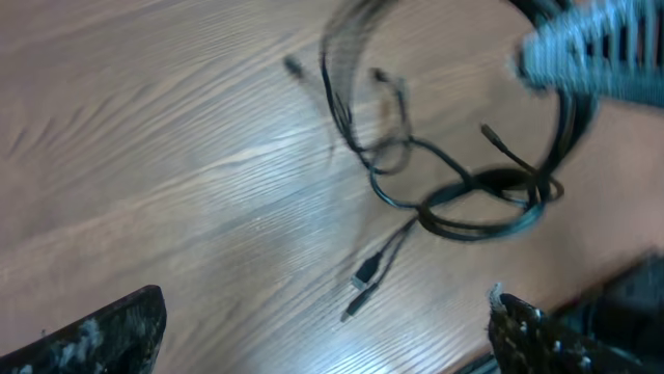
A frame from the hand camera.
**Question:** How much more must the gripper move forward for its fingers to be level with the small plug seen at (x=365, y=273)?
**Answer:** 263mm

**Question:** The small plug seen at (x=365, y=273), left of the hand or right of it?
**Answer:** right

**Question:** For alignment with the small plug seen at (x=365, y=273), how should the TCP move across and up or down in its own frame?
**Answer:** 41mm to the right, 212mm down

